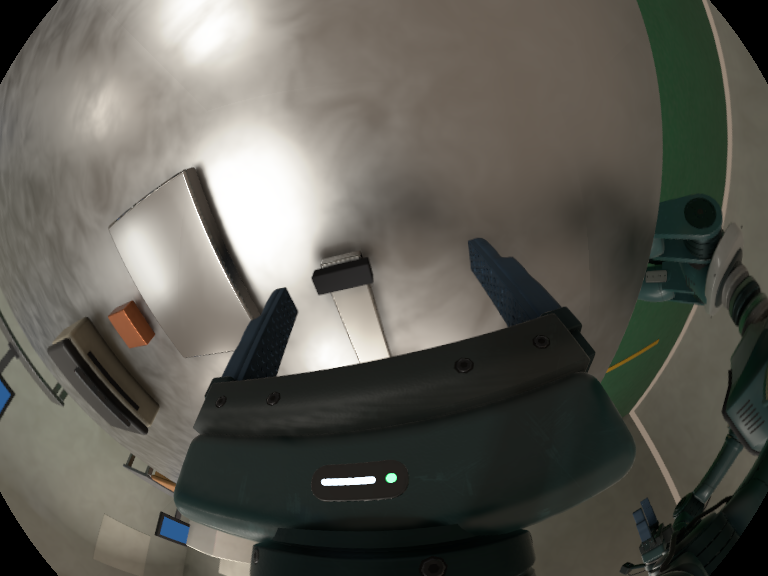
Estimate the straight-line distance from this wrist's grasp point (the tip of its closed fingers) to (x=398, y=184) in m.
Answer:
0.064

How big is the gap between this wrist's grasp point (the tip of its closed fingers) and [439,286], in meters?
0.071

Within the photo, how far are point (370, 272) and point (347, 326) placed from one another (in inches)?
2.33

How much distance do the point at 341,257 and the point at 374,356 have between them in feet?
0.318

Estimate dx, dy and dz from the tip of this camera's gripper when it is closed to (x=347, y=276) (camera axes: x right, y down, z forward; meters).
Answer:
(-0.020, -0.001, 0.019)

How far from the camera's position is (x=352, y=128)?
0.465 ft

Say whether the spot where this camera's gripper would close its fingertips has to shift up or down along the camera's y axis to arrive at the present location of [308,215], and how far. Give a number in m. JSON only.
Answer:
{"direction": "up", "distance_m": 0.044}

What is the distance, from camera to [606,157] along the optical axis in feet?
0.483

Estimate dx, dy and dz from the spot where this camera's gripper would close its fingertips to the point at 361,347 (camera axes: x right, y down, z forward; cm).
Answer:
(-1.6, 5.7, 6.8)

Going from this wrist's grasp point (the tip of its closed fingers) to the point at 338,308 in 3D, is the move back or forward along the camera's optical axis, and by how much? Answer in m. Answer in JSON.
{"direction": "forward", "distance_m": 0.046}

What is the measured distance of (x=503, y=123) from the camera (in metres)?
0.141

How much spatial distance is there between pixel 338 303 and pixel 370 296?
25mm

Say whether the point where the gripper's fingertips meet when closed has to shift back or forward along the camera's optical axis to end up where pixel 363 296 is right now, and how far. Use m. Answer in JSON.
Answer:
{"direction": "forward", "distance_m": 0.042}

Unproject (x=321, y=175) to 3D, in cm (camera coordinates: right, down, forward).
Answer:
(-4.1, -7.3, 15.6)

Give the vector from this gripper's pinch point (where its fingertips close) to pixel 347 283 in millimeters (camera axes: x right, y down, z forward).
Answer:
(-21, 3, 21)

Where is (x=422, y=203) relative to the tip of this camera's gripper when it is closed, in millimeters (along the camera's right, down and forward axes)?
(30, -51, 17)

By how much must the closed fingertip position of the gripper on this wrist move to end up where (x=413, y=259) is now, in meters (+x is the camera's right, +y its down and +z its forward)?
(0.026, -0.015, 0.039)

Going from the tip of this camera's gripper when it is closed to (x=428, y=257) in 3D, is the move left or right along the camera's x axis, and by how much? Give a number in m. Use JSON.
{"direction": "right", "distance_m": 0.037}

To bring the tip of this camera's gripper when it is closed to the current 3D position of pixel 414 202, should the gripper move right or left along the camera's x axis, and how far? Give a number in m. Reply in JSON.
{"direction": "right", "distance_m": 0.024}

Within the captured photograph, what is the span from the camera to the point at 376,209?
17.1 cm
